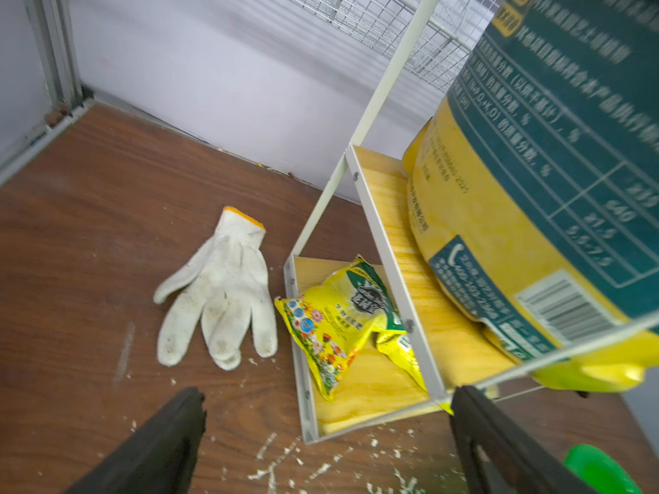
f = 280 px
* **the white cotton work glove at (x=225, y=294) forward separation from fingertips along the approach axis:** 20 centimeters
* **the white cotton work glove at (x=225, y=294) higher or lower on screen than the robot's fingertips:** higher
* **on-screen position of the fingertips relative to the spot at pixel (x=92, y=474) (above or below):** above
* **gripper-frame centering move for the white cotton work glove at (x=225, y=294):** left by 11 centimeters, down by 11 centimeters
